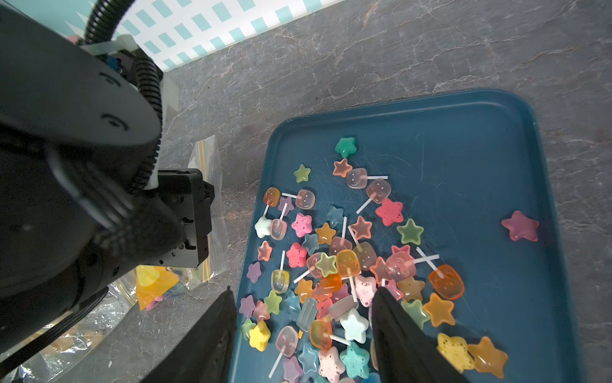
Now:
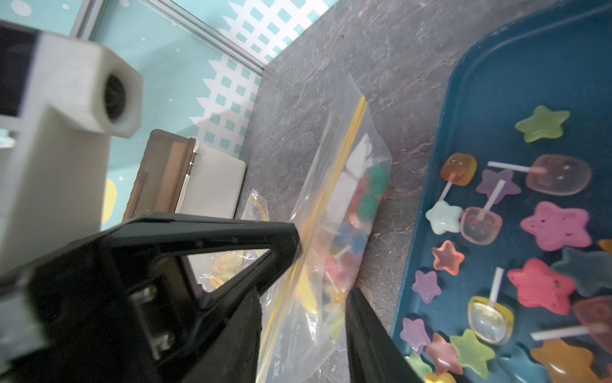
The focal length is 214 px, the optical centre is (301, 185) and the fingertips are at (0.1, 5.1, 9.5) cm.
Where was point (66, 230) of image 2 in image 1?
out of view
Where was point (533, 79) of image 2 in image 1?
[301, 150]
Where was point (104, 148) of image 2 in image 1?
out of view
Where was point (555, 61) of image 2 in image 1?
[307, 143]
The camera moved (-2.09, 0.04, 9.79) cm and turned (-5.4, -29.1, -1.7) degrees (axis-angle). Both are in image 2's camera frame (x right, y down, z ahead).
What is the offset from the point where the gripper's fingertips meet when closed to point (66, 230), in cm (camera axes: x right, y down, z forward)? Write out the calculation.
Same point in image 1: out of view, so can't triangulate
Depth ≈ 9.5 cm
Right of the camera = (x − centre x) × depth ÷ focal length = (66 − 301) × 9.5 ÷ 214 = -10.4 cm
Down from the camera = (y − centre y) × depth ÷ focal length = (230 − 185) × 9.5 ÷ 214 = 2.0 cm
Offset = (right, down, depth) − fingertips = (-10.4, 2.0, 9.5) − (0.1, 5.1, 9.5) = (-10.5, -3.1, 0.0) cm
Between the fingers? no
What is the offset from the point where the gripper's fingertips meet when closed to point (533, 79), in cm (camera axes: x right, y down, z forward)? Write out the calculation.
Same point in image 1: (301, 150)
Lens distortion: small
With the camera's turn undone = (301, 150) rotated by (5.4, 29.1, 1.7) degrees = (423, 123)
Shift in x = 423 − 533 = -110 px
Pixels from centre = 423 − 301 = 122 px
Depth = (focal length × move right − pixels from centre × move ahead) ÷ shift = (214 × (-2.09) − 122 × 9.79) ÷ (-110) = (-447.26 − 1194.38) ÷ (-110) = -1641.64 ÷ (-110) = 14.9 cm
Right of the camera ≈ 16.2 cm
Down from the camera ≈ -6.8 cm
Offset = (right, down, depth) − fingertips = (16.2, -6.8, 14.9) − (0.1, 5.1, 9.5) = (16.1, -11.9, 5.4) cm
Between the fingers? no
